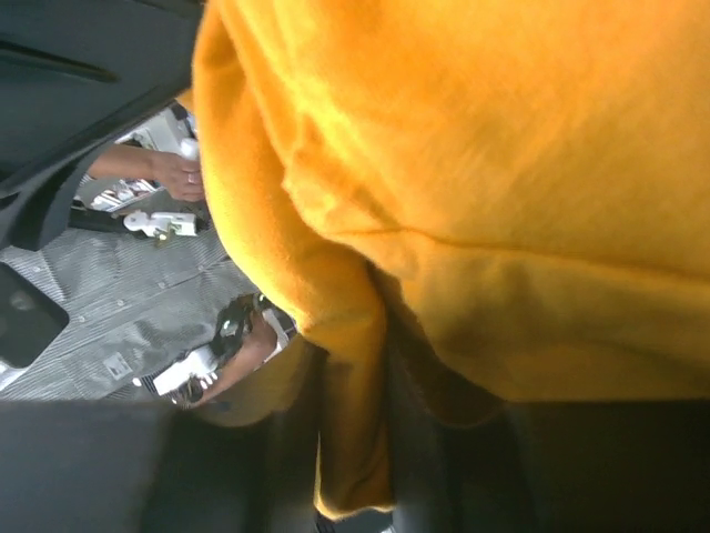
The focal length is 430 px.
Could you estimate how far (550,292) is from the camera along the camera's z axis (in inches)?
3.26

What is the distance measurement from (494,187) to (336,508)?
0.090 m

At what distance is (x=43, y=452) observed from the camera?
0.100 ft

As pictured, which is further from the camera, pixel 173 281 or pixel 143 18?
pixel 173 281

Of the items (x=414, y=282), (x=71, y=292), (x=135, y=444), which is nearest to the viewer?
(x=135, y=444)

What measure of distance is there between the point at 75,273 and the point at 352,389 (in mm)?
1024

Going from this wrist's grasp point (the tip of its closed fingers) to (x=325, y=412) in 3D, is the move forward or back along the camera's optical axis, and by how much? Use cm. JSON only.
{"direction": "back", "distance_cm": 4.0}

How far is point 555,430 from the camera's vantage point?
3.6 centimetres

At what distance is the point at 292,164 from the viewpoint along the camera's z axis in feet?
0.316

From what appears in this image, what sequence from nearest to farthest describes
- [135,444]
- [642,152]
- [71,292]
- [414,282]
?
[135,444] → [642,152] → [414,282] → [71,292]

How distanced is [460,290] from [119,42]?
0.107 metres

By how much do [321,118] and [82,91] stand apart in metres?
0.073

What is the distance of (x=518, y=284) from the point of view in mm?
86

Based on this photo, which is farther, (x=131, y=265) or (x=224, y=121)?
(x=131, y=265)

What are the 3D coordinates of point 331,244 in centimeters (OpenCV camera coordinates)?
(-0.6, -0.7, 11.0)

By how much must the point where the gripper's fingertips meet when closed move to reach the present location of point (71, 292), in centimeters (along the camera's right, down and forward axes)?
(-61.7, 2.6, 78.1)

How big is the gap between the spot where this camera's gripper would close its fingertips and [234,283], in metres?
0.940

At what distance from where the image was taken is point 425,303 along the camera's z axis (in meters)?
0.096

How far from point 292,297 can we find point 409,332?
3.1cm

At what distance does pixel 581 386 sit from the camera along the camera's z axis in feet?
0.290

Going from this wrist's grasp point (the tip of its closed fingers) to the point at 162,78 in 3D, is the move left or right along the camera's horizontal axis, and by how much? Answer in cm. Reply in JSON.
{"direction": "left", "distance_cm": 5.2}

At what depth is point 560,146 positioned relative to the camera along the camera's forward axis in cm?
7.2

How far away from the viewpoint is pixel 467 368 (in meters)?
0.101

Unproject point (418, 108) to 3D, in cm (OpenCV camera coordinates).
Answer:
(1.2, -3.0, 8.0)

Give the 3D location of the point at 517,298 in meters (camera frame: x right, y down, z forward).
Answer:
(0.032, 0.005, 0.087)

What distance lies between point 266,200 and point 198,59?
0.125 feet

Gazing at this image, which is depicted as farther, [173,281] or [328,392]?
[173,281]
